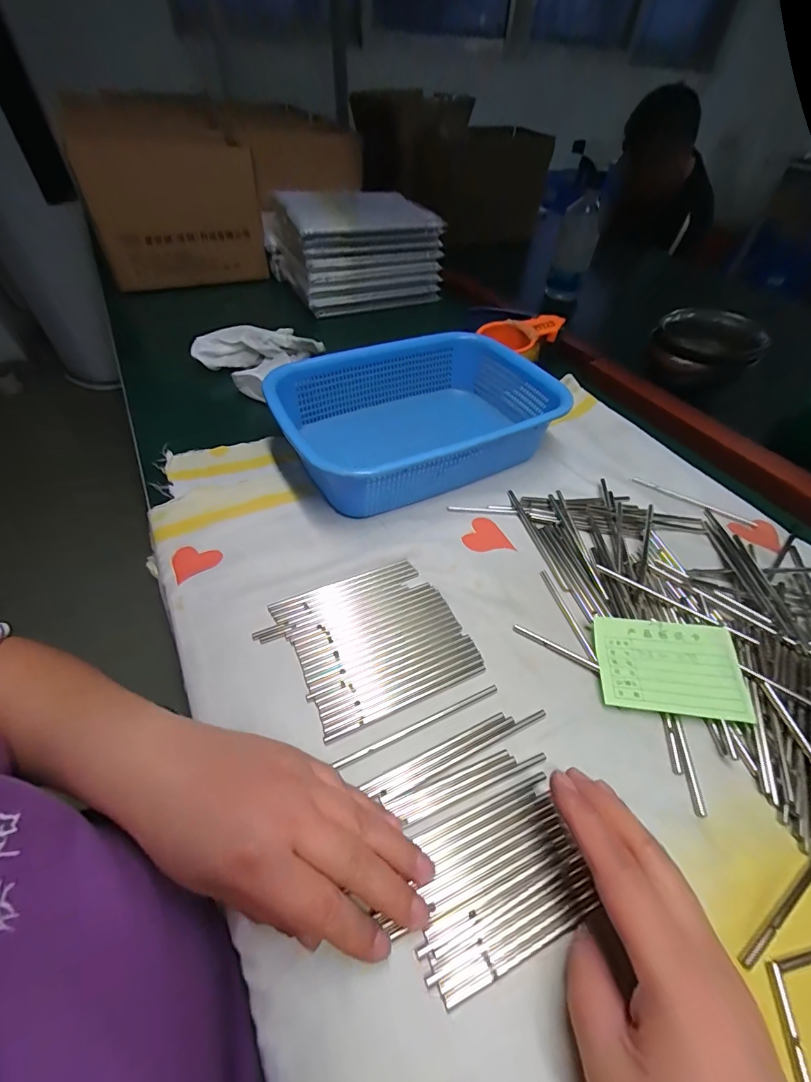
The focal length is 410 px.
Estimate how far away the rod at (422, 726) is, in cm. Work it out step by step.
Edges: (333, 768), (496, 687)
True size ≈ 12.0 cm
Size in pixels = √((496 − 333)² + (768 − 687)²) = 182 px
Depth = focal length × true size / size in pixels = 410 × 12.0 / 182 = 27.0 cm
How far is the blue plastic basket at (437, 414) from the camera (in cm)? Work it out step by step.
Edges: (297, 455), (563, 383)
True size ≈ 30.5 cm
Size in pixels = √((563 − 297)² + (455 − 383)²) = 276 px
Depth = focal length × true size / size in pixels = 410 × 30.5 / 276 = 45.3 cm
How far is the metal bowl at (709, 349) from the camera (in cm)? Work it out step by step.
Edges: (650, 344), (769, 344)
True size ≈ 16.3 cm
Size in pixels = 769 − 650 = 119 px
Depth = focal length × true size / size in pixels = 410 × 16.3 / 119 = 56.2 cm
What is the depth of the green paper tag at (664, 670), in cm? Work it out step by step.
Edges: (594, 620), (755, 722)
True size ≈ 13.6 cm
Size in pixels = √((755 − 594)² + (722 − 620)²) = 191 px
Depth = focal length × true size / size in pixels = 410 × 13.6 / 191 = 29.2 cm
